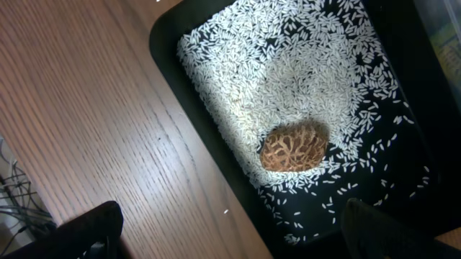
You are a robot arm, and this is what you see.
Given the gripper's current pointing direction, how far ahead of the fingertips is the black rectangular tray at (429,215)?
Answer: 9.3 centimeters
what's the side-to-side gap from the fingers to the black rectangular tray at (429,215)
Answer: Right: 19.1 centimeters
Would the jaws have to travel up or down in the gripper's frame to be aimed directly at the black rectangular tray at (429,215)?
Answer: Down
